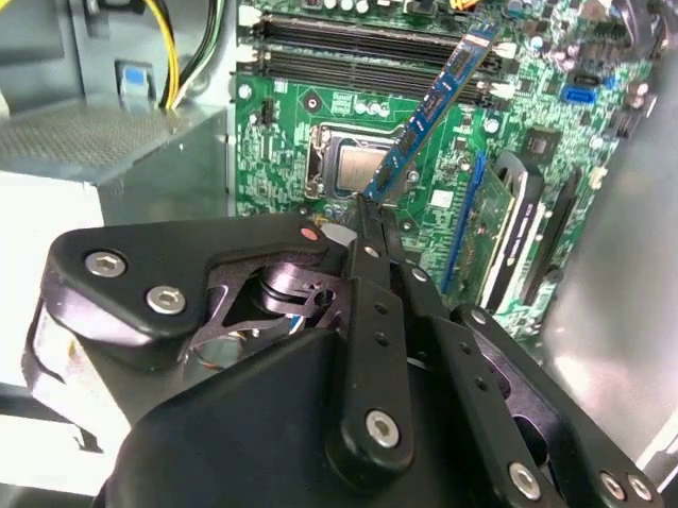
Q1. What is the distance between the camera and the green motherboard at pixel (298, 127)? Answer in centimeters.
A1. ~27.5 centimeters

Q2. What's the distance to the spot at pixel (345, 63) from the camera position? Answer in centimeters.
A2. ~24.9 centimeters

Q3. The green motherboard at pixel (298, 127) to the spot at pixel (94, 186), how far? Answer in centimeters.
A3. ~15.1 centimeters

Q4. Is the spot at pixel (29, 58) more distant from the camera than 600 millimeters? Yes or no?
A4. No

